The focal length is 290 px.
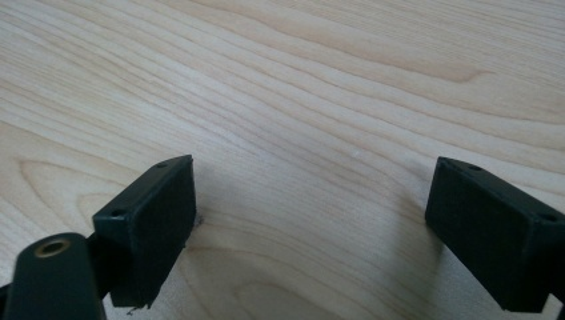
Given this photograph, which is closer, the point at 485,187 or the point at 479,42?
the point at 485,187

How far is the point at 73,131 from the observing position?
0.12m

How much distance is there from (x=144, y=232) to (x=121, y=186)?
5.2cm

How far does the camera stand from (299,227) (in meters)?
0.10

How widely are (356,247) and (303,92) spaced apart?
0.223ft

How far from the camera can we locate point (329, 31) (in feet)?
0.47

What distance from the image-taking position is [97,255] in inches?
2.38

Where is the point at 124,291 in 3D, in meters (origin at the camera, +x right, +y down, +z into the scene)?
(-0.035, 0.029, 0.064)

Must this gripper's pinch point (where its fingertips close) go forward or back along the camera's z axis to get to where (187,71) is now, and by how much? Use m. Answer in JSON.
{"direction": "forward", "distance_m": 0.021}

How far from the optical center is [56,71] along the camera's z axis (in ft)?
0.44

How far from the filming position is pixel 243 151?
0.11m

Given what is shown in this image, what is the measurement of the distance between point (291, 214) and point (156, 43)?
108mm

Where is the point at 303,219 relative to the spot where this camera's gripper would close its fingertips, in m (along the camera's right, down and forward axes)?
(-0.001, 0.012, -0.011)

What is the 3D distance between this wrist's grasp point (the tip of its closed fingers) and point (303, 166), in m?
0.007

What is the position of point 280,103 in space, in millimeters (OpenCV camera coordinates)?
(0, -25, 124)

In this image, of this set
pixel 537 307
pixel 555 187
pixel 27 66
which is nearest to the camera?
pixel 537 307

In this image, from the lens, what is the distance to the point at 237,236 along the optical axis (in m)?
0.10

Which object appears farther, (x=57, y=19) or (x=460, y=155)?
(x=57, y=19)

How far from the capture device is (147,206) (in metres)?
0.07

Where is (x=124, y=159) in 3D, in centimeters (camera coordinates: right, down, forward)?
(-6.1, -0.1, 11.2)

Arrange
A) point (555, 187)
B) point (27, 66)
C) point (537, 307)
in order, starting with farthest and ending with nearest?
point (27, 66) > point (555, 187) > point (537, 307)

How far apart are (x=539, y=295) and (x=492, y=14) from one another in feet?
0.49

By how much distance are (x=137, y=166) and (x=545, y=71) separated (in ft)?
0.60

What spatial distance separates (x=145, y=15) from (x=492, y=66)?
6.85 inches

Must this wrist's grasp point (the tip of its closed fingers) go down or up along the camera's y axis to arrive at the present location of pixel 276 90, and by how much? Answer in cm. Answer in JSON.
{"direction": "up", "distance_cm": 3.9}

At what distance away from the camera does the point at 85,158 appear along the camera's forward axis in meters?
0.11
